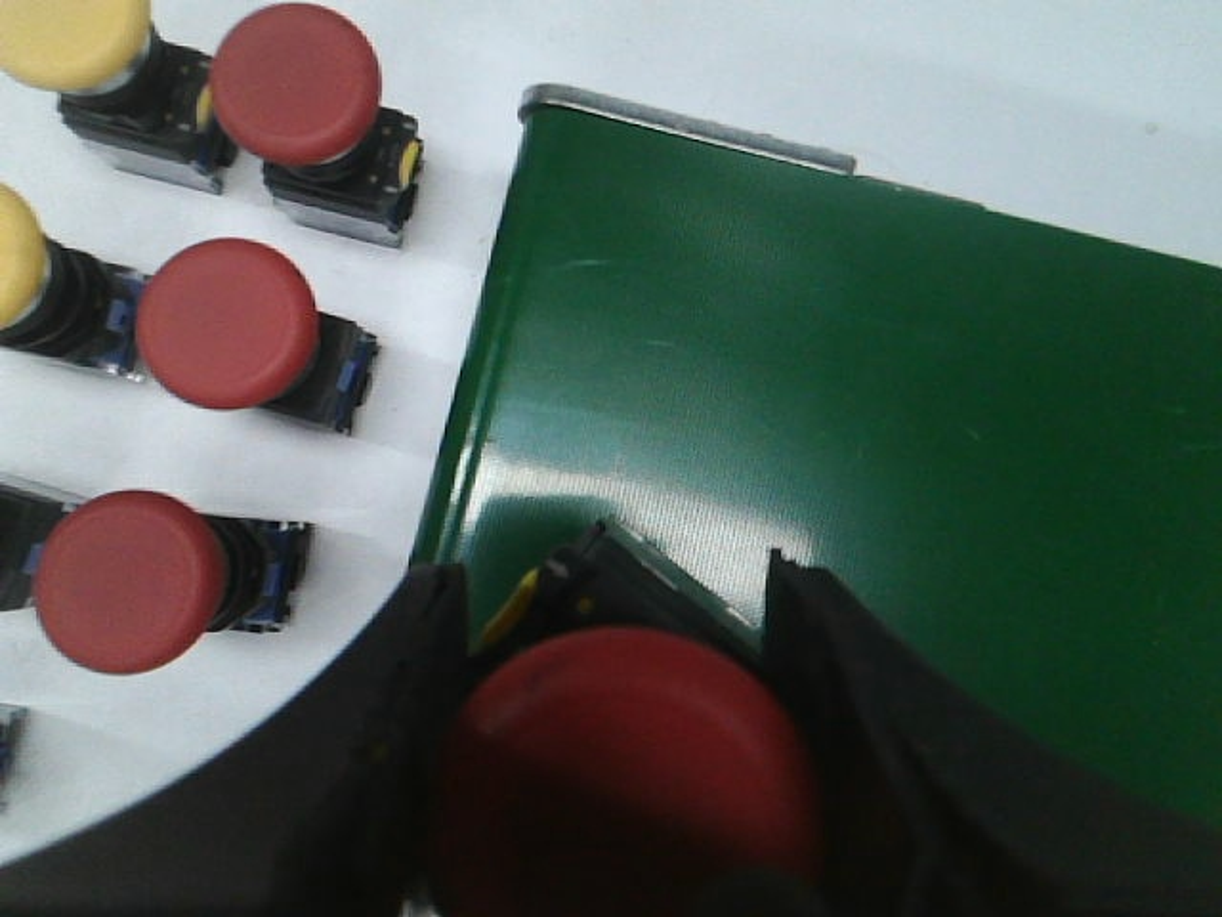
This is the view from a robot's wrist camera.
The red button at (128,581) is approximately 1.5 inches in width.
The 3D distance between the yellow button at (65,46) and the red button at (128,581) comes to 4.7 inches.
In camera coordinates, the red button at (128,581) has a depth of 7.7 inches.
